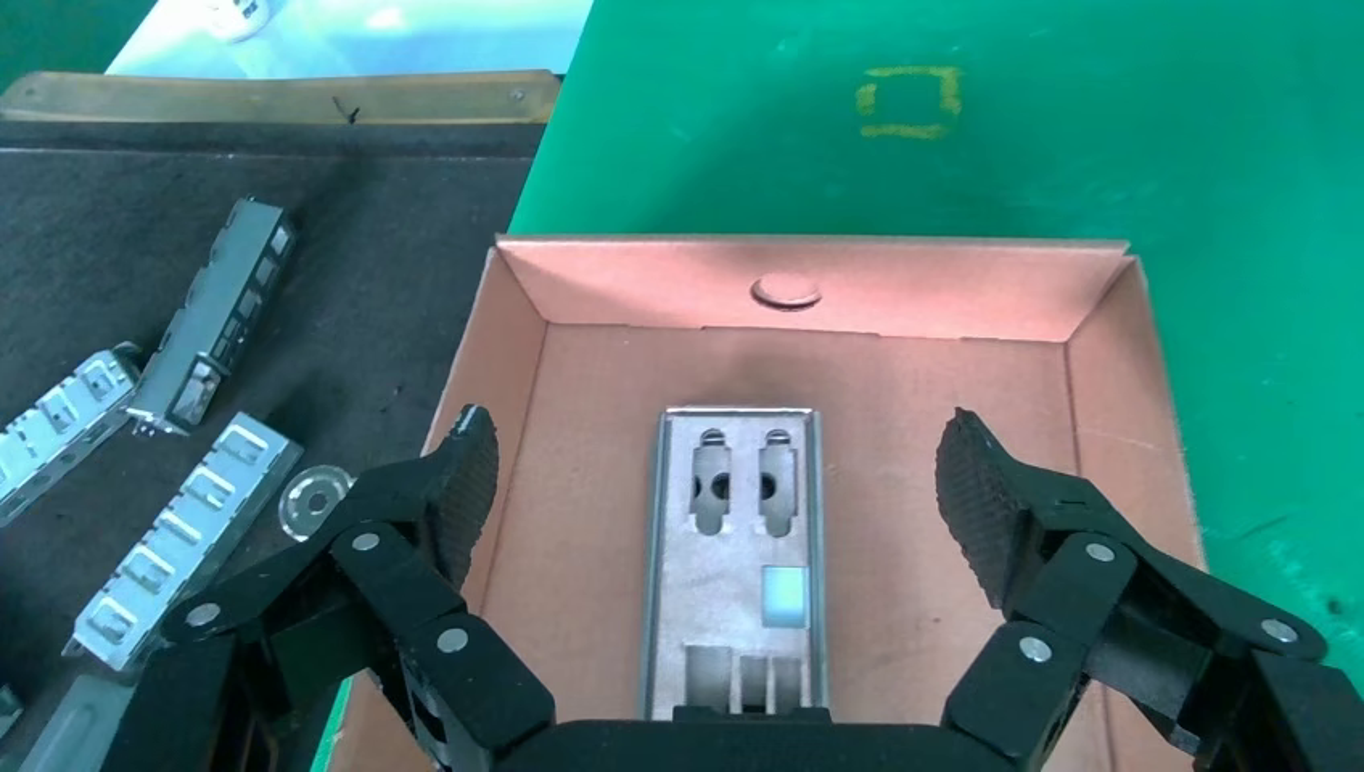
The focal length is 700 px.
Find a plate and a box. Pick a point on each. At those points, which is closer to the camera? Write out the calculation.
Plate: pixel (742, 563), depth: about 19.2 cm
Box: pixel (806, 290), depth: about 21.8 cm
Comparison: 19.2 < 21.8
Answer: plate
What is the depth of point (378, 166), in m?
0.422
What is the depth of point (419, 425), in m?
0.335
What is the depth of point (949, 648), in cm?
19.1
